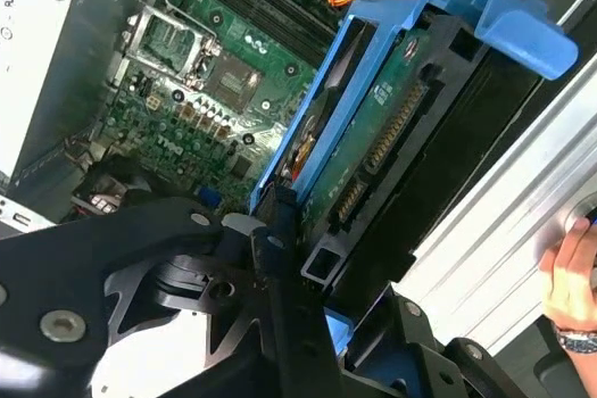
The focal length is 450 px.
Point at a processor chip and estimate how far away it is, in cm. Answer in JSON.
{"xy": [232, 83], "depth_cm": 40.4}
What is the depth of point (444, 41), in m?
0.098
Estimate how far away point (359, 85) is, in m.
0.134
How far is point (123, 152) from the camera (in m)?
0.437
